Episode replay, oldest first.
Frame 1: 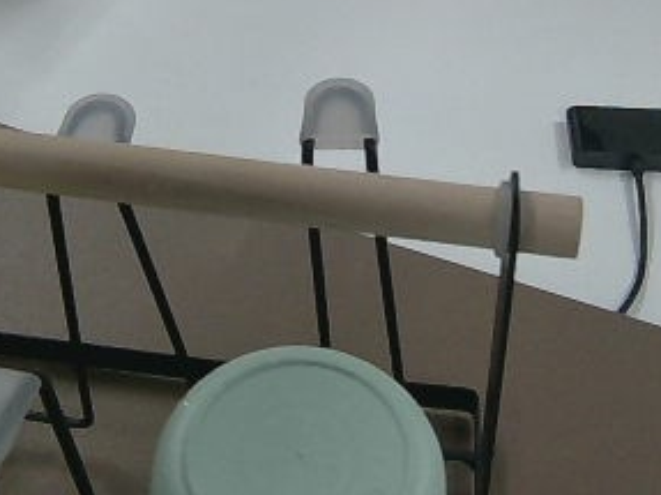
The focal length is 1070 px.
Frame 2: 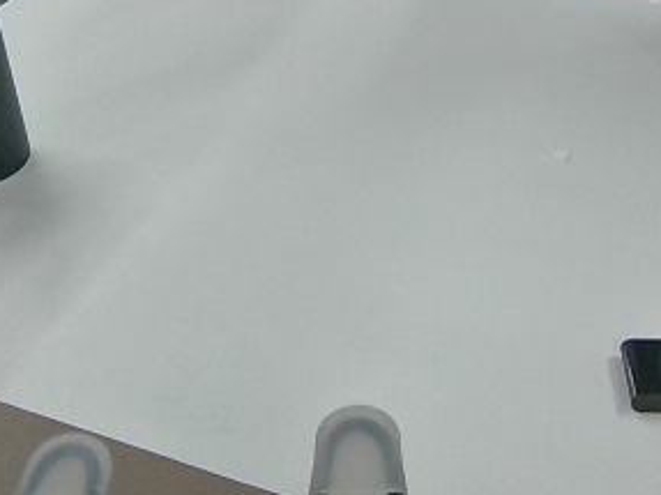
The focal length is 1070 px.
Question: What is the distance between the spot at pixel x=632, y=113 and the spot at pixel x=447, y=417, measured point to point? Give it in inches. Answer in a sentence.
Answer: The Euclidean distance from the spot at pixel x=632, y=113 to the spot at pixel x=447, y=417 measures 13.5 in.

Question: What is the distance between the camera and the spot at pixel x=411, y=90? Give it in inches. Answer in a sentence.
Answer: From the viewpoint of this photo, the spot at pixel x=411, y=90 is 34.1 in away.

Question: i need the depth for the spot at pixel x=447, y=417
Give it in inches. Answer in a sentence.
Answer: As far as I can tell, the spot at pixel x=447, y=417 is 23.3 in from the camera.

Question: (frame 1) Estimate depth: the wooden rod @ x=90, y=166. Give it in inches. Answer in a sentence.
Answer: The wooden rod @ x=90, y=166 appears at a camera distance of 9.5 in.

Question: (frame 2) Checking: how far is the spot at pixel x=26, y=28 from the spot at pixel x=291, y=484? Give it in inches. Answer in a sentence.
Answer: Going straight from the spot at pixel x=26, y=28 to the spot at pixel x=291, y=484 covers 24.0 in.

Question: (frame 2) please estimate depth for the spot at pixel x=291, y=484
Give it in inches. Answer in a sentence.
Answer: From where the picture was taken, the spot at pixel x=291, y=484 is about 22.2 in away.

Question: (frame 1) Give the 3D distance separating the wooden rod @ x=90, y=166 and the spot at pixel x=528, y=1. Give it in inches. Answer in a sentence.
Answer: The estimated distance from the spot at pixel x=528, y=1 to the wooden rod @ x=90, y=166 is 22.8 in.

